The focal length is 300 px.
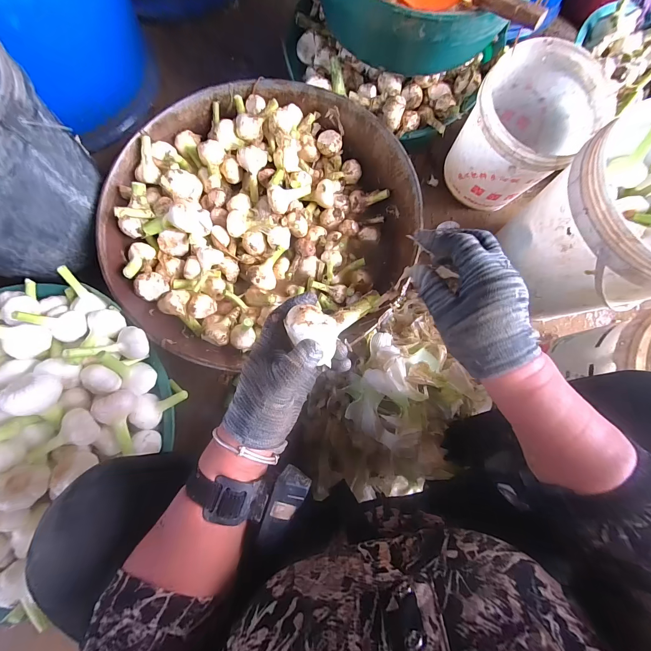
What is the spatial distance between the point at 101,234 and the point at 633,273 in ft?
3.013

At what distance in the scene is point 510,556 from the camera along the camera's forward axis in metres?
0.230

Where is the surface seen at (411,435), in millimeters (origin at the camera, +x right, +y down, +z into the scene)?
(149, 191, 514)

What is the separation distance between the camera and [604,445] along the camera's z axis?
0.232 m

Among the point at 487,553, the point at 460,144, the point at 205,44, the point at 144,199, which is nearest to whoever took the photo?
the point at 487,553

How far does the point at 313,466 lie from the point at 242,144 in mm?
727

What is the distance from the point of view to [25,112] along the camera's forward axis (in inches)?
17.69

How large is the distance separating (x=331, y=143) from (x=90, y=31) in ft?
1.949

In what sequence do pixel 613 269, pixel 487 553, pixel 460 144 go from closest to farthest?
1. pixel 487 553
2. pixel 613 269
3. pixel 460 144

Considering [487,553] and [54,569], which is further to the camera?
[54,569]

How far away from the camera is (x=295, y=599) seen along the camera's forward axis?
0.221 m

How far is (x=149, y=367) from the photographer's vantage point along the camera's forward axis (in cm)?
54.7

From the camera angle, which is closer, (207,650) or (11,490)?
(207,650)

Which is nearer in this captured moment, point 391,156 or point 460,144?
point 391,156

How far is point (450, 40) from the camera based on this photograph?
54.0 centimetres

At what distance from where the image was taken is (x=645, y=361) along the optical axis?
42.9 cm

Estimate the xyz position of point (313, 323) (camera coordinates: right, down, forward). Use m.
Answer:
(-0.010, -0.002, 0.262)

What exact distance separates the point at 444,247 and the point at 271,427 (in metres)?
0.219

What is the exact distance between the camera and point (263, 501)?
0.892ft

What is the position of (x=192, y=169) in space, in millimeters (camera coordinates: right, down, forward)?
(-309, -364, 691)

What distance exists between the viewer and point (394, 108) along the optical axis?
654 millimetres

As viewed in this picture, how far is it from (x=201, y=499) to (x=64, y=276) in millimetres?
463

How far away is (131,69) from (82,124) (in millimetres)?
214
